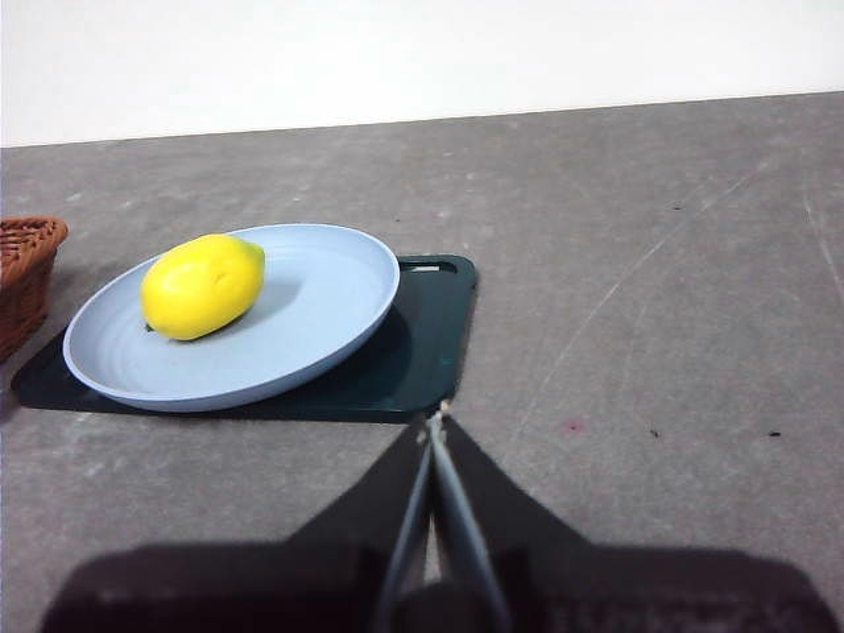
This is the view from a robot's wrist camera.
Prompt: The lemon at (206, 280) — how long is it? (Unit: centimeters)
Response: 7.8 cm

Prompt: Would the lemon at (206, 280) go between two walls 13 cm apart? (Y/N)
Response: Y

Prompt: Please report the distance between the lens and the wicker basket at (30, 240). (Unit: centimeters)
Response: 39.0 cm

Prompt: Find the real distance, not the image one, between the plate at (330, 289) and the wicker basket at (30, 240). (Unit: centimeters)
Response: 19.6 cm

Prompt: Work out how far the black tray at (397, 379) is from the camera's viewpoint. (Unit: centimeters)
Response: 32.6 cm

